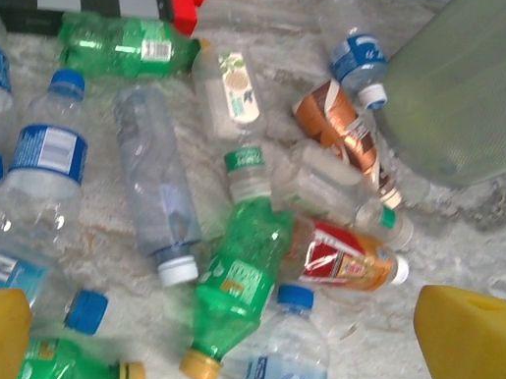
Panning which way, left or right, would carry the white cap located at (176, 271) out of view before it ever reaches the centre? right
Turning the picture 90 degrees anticlockwise into portrait, which half would hold the white cap located at (176, 271), the bottom or top? bottom
